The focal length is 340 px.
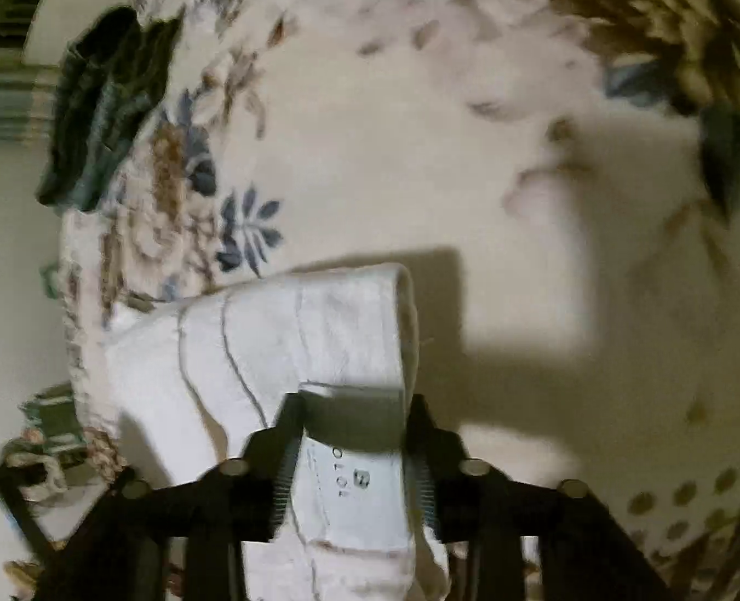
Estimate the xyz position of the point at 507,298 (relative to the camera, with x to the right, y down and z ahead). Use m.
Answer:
(0.054, -0.001, 0.123)

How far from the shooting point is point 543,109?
10.6 cm

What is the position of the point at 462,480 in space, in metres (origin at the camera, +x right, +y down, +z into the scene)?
(0.022, 0.041, 0.067)

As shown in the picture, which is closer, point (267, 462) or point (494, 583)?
point (494, 583)

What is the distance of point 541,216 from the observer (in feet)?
0.372

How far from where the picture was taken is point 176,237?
0.263m

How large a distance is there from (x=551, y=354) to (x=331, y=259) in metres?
0.111

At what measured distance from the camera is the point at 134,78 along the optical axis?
11.69 inches

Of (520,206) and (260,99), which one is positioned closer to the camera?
(520,206)

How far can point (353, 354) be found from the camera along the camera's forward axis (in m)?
0.108

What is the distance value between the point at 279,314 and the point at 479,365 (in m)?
0.083

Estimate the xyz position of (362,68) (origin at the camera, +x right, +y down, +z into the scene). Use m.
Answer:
(-0.002, -0.124, 0.148)

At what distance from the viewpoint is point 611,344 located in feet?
0.332

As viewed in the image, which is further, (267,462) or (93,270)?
(93,270)

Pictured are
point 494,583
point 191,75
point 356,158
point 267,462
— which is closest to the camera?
point 494,583

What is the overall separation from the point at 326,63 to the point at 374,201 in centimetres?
9.9

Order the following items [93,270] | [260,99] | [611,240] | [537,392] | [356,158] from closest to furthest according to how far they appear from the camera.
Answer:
[611,240] → [537,392] → [356,158] → [260,99] → [93,270]

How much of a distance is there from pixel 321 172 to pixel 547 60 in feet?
0.413

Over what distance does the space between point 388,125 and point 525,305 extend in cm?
10.1

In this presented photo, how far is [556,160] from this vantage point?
0.352 ft

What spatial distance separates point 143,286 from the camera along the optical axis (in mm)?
315

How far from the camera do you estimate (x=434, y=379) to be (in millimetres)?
144

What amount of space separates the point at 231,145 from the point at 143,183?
8.10 inches
